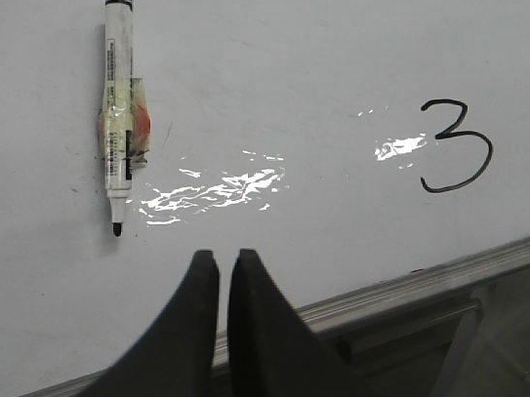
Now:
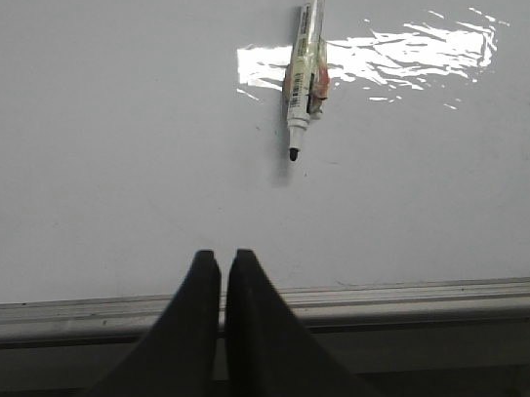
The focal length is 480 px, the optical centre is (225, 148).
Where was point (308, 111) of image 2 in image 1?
[129, 175]
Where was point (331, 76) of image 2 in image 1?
[152, 115]
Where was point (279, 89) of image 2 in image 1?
[93, 137]
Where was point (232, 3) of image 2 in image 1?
[17, 27]
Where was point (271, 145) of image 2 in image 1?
[93, 209]
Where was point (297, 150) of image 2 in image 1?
[120, 224]
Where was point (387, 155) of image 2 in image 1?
[218, 196]
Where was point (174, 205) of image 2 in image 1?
out of view
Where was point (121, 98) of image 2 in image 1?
out of view
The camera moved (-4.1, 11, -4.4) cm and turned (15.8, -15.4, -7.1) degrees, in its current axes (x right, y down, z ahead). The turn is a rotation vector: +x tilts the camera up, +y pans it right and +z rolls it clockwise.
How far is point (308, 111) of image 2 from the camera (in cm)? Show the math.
In image 1: (129, 175)
Lens distortion: small
With the camera's turn undone = (129, 175) rotated by (-15.8, 15.4, 7.1) degrees = (247, 307)
Shift in y = 307 − 111 = 196 px
Pixels from centre = 307 − 148 = 159 px
Depth = (focal length × move down − pixels from centre × move ahead) / shift = (480 × 11 − 159 × (-4.4)) / 196 = (5280 − (-699.6)) / 196 = 5979.6 / 196 = 30.5 cm
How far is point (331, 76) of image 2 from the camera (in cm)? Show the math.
In image 1: (152, 115)
Lens distortion: small
With the camera's turn undone = (152, 115) rotated by (-15.8, 15.4, 7.1) degrees = (278, 248)
Shift in y = 248 − 76 = 172 px
Pixels from centre = 248 − 148 = 100 px
Depth = (focal length × move down − pixels from centre × move ahead) / shift = (480 × 11 − 100 × (-4.4)) / 172 = (5280 − (-440)) / 172 = 5720 / 172 = 33.3 cm
